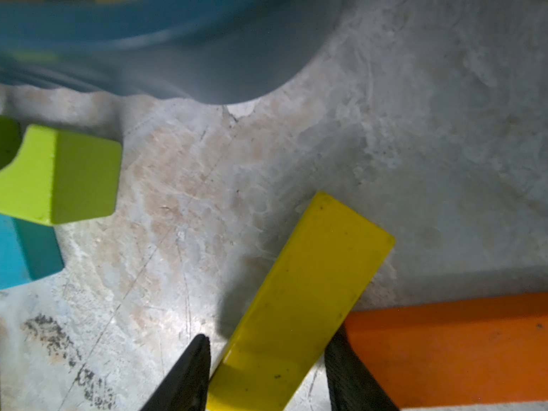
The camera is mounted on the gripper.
If someone behind the camera can't find the orange block near (467, 349), should I say check to the right or left of the lime-green arch?
right
For someone standing across from the camera and looking straight back at it, is the lime-green arch to the left or right of the orange block near (467, 349)?
right
Scanning upward from the bottom edge of the image, which of the orange block near (467, 349) or the lime-green arch do you hit last?
the lime-green arch
